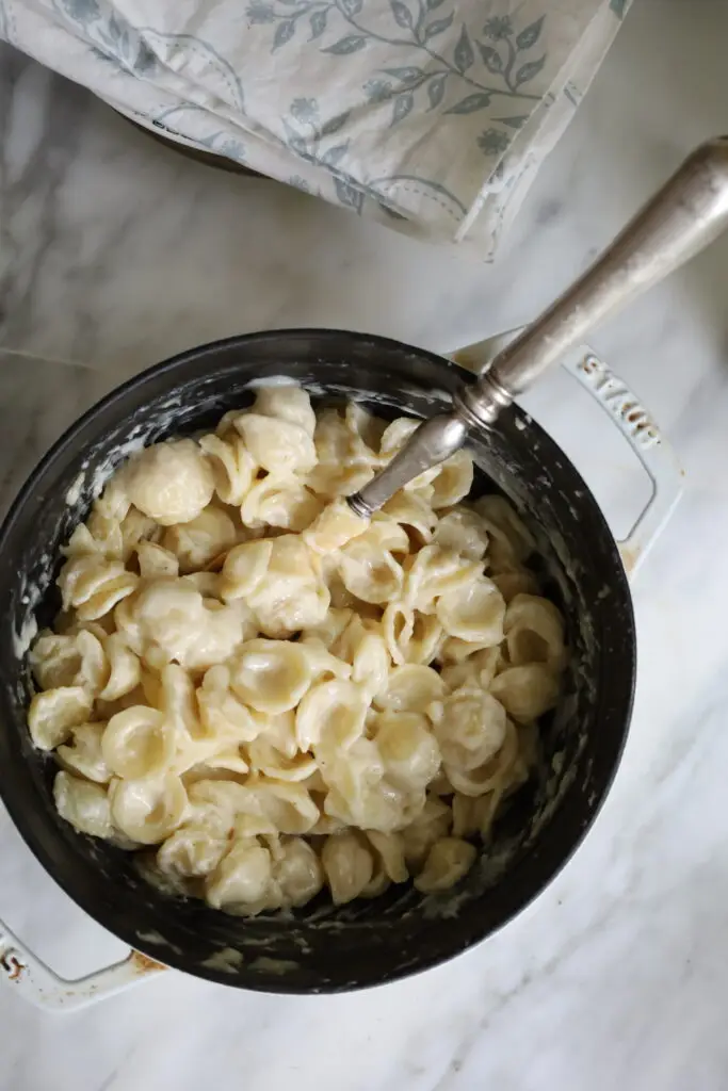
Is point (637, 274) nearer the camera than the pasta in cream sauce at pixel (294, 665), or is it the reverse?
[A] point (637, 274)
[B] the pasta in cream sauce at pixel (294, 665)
A
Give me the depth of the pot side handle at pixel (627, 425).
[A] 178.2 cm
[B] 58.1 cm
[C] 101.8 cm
B
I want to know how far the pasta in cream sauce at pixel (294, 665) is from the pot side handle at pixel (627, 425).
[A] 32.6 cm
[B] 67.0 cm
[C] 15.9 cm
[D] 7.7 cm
C
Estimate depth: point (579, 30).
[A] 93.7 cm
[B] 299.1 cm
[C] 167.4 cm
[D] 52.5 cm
D
